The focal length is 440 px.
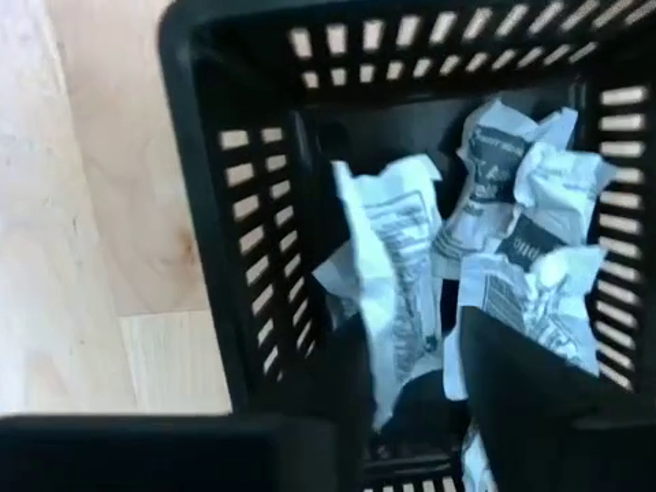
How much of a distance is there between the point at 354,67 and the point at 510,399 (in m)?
0.078

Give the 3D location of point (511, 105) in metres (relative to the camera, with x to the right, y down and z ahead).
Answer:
(0.053, -0.040, 0.122)

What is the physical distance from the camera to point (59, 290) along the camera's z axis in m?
0.141

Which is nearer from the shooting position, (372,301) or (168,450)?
(168,450)

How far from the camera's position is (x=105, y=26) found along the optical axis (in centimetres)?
12.3

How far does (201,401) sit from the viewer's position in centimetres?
15.0

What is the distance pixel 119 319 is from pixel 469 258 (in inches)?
4.24

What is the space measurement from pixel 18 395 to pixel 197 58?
0.437 feet

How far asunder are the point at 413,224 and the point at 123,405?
0.112m

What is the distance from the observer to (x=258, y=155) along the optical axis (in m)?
0.103

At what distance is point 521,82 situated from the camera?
0.120m

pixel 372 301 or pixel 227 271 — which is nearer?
pixel 227 271

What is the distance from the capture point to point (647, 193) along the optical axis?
10.6 centimetres

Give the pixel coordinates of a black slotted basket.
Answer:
[248,205]

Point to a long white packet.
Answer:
[391, 260]

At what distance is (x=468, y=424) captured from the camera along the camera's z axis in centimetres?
14.6

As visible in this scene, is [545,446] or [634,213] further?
[634,213]

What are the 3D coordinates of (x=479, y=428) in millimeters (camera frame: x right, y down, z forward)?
(31, 37, 88)

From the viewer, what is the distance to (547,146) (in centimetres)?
11.5
